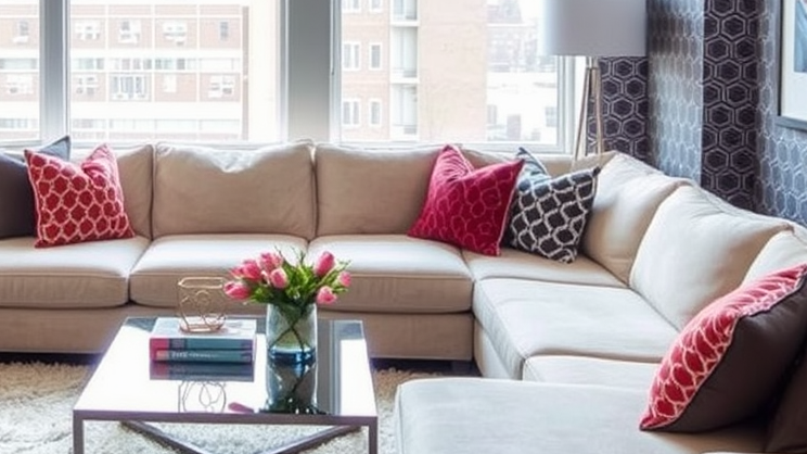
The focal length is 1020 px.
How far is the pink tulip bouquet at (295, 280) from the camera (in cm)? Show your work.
Edges: (227, 279), (351, 282)
True size ≈ 32.8 cm
Size in pixels = √((351 − 227)² + (282 − 279)²) = 124 px
Depth = focal length × true size ÷ size in pixels = 1020 × 32.8 ÷ 124 = 269.8 cm
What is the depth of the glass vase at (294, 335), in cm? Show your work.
Edges: (291, 304), (291, 367)
True size ≈ 16.9 cm
Size in pixels = 367 − 304 = 63 px
Depth = focal length × true size ÷ size in pixels = 1020 × 16.9 ÷ 63 = 273.6 cm
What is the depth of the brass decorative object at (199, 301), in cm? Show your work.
Edges: (201, 275), (201, 334)
True size ≈ 18.5 cm
Size in pixels = 334 − 275 = 59 px
Depth = focal length × true size ÷ size in pixels = 1020 × 18.5 ÷ 59 = 319.8 cm
